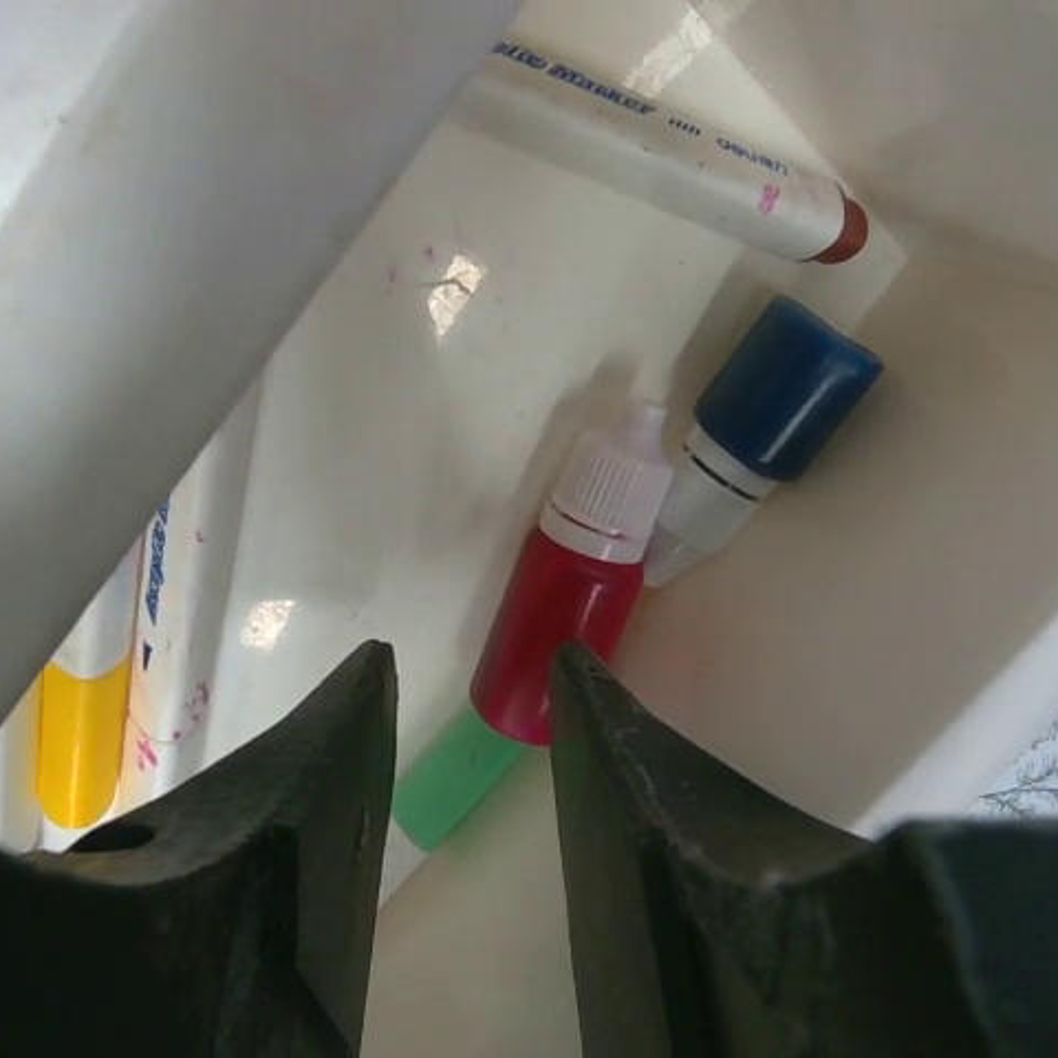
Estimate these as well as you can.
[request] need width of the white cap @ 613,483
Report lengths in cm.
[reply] Roughly 1.8 cm.
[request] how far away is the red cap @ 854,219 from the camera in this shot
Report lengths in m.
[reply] Roughly 0.160 m.
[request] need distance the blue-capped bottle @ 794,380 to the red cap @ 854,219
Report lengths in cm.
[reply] Roughly 2.8 cm.
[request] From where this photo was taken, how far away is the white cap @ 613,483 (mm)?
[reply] Roughly 171 mm.
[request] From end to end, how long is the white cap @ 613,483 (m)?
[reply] Roughly 0.031 m.
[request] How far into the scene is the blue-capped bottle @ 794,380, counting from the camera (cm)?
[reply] Roughly 16.4 cm.
